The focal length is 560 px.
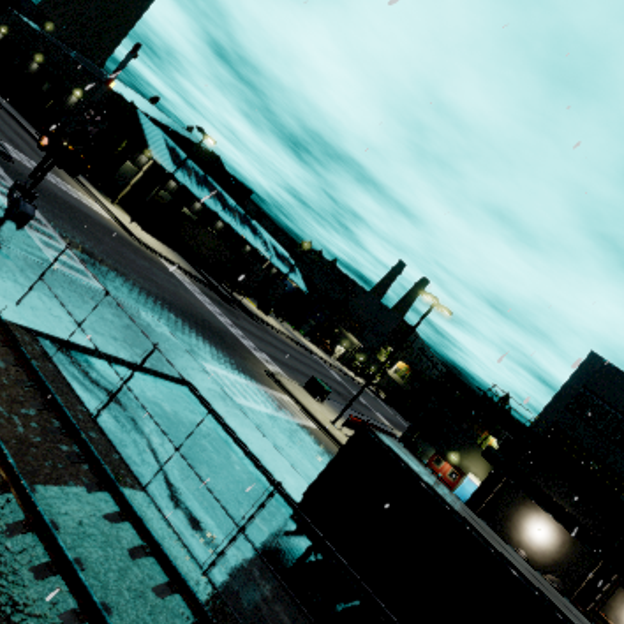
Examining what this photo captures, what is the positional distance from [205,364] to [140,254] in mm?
15987

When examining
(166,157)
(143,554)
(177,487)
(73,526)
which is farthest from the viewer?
(166,157)

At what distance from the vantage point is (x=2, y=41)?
6241 centimetres

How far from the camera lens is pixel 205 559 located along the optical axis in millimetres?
11107

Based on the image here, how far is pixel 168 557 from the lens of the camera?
31.0 ft

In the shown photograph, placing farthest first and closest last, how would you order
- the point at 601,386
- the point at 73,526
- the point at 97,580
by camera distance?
1. the point at 601,386
2. the point at 73,526
3. the point at 97,580

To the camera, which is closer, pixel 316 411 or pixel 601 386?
pixel 316 411

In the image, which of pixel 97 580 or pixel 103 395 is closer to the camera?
pixel 97 580

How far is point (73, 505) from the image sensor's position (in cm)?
916

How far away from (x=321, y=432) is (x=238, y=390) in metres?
7.93

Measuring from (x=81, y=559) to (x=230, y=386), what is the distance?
1682 centimetres

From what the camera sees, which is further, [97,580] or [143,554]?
[143,554]

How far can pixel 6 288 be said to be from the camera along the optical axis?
1471 centimetres

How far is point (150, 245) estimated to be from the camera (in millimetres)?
44122

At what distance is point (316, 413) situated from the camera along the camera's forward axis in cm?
3438

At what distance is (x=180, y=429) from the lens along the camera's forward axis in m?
16.9

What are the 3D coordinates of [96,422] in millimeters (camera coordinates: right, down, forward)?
(-4667, 2344, 12304)

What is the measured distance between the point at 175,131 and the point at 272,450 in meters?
43.7

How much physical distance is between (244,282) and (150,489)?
4023 cm

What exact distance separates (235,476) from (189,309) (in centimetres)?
1878

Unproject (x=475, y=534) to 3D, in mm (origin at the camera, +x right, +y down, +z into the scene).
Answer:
(3404, 4634, 12118)

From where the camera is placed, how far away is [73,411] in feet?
38.6

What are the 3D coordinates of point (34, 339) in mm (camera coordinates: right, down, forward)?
(-6749, 631, 13721)
